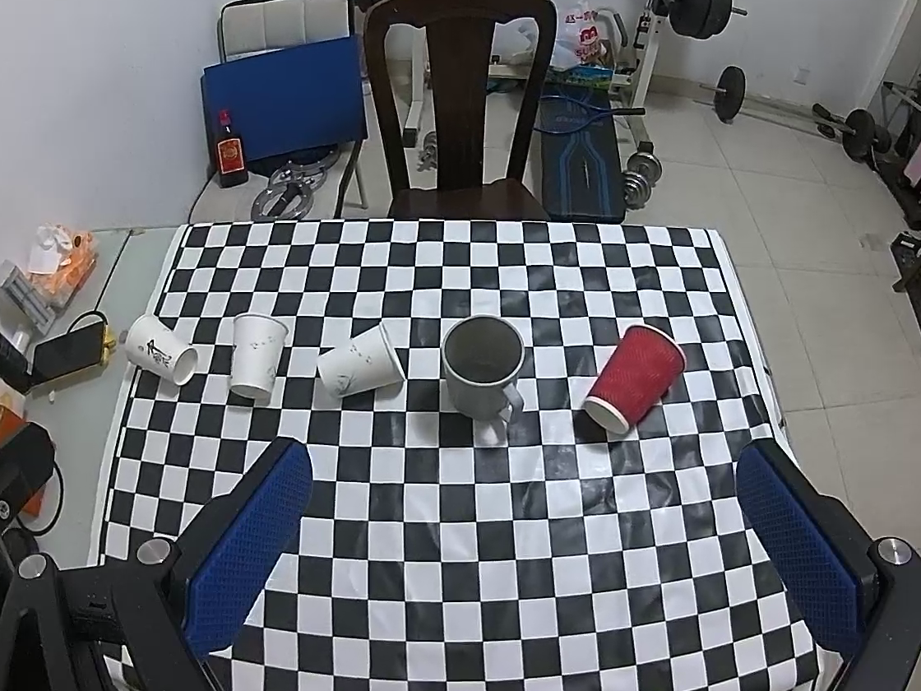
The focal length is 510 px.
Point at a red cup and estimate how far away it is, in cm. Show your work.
Position in the image: (632, 377)
Edge pixels: (606, 362), (662, 397)
Apparent size = √((662 − 606)² + (397 − 362)²) = 66 px
Physical size ≈ 7.8 cm
Depth = focal length × physical size / apparent size = 510 × 7.8 / 66 = 60.3 cm
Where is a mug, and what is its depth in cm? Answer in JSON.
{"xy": [483, 367], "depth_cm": 57.9}
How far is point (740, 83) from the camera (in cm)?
225.7
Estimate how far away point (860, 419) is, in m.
1.427
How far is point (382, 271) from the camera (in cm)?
70.2
